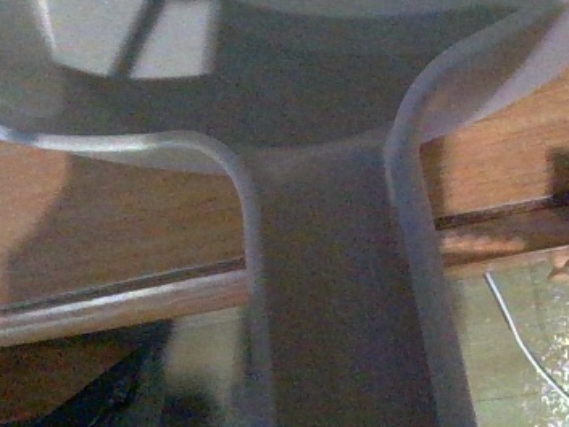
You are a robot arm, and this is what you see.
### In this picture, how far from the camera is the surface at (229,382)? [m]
0.729 m

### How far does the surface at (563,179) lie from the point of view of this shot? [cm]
15.5 cm

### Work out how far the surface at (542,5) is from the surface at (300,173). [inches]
1.9 in

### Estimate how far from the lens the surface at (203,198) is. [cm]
18.5 cm

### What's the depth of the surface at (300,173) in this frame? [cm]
10.7 cm

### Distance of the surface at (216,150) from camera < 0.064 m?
no

